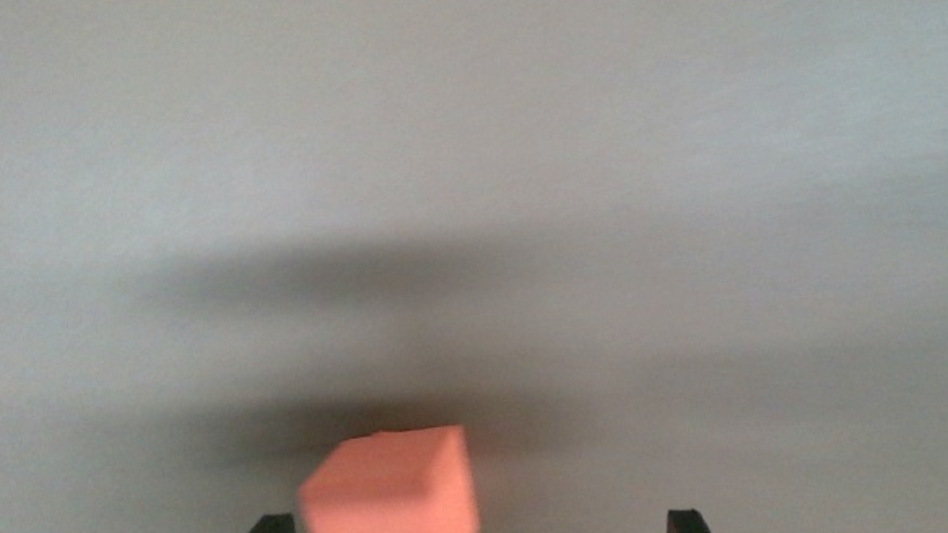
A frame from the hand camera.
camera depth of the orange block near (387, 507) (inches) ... 10
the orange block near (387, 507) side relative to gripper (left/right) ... left
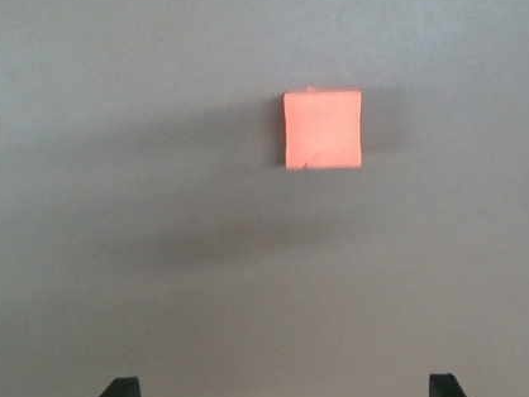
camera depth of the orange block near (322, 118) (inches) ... 16
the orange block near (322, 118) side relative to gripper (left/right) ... right
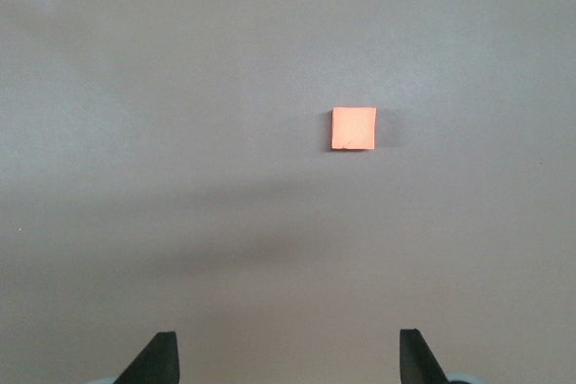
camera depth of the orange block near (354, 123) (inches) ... 22
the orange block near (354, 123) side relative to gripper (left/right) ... right
